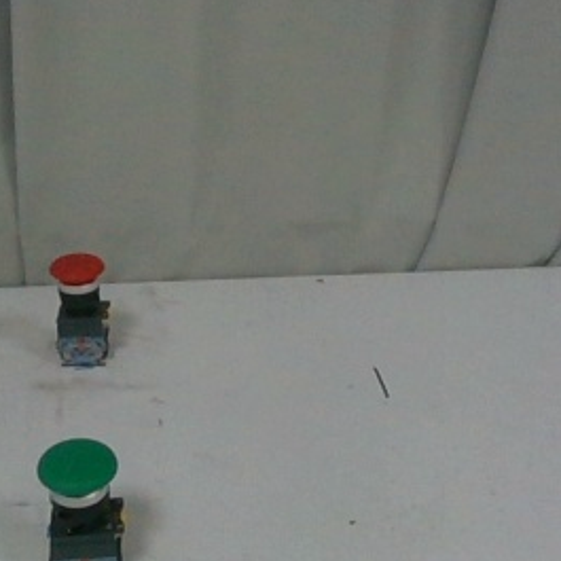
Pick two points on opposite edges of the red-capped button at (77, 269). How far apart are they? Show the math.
Actual span ≈ 3.6 cm
Edge pixels: (49, 269), (102, 269)
Apparent span = 102 - 49 = 53 px
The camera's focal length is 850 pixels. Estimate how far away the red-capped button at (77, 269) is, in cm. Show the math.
Distance = focal length · actual span / apparent span = 850 · 3.6 / 53 = 57.7 cm
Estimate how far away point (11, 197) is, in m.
0.656
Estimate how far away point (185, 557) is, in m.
0.450
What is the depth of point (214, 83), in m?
0.606
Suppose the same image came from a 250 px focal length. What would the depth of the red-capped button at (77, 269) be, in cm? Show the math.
Distance = focal length · actual span / apparent span = 250 · 3.6 / 53 = 17.0 cm
